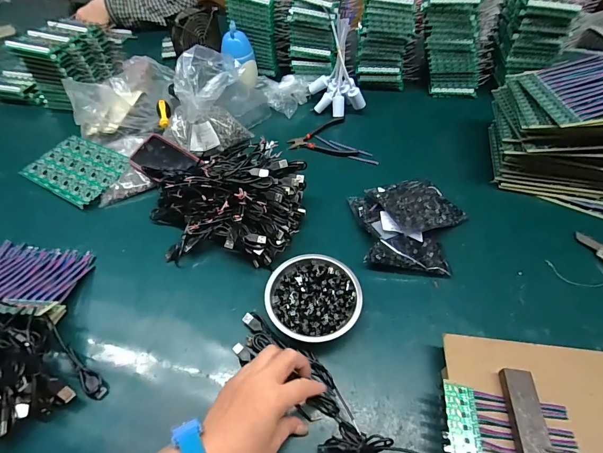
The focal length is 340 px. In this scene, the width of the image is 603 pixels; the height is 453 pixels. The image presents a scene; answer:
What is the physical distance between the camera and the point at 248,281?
517 millimetres

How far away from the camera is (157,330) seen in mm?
470

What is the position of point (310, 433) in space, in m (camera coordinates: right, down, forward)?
(0.011, 0.239, 0.390)

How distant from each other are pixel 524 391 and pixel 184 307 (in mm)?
437

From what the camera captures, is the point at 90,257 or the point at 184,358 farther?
the point at 90,257

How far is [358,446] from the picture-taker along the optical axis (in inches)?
13.99

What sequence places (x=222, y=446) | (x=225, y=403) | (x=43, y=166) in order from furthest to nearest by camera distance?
1. (x=43, y=166)
2. (x=225, y=403)
3. (x=222, y=446)

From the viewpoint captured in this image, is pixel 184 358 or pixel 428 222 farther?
pixel 428 222

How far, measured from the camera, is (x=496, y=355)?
0.403 m

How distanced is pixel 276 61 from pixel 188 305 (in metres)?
0.699

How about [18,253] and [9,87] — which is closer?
[18,253]

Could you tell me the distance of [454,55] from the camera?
0.785m

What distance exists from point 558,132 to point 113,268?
739 millimetres

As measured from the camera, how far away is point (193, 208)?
559 millimetres

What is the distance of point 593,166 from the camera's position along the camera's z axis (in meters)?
0.605

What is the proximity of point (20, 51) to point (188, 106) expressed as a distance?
444 mm

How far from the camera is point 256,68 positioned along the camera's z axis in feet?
2.800

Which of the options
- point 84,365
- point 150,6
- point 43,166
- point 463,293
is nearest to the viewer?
point 84,365

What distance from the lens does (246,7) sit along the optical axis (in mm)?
791

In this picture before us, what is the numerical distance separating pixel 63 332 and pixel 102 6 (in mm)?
1115

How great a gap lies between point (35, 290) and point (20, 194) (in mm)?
277

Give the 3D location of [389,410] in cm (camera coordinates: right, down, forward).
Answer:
(10.6, 22.0, 40.3)

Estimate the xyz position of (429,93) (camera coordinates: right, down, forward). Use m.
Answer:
(0.322, -0.335, 0.847)
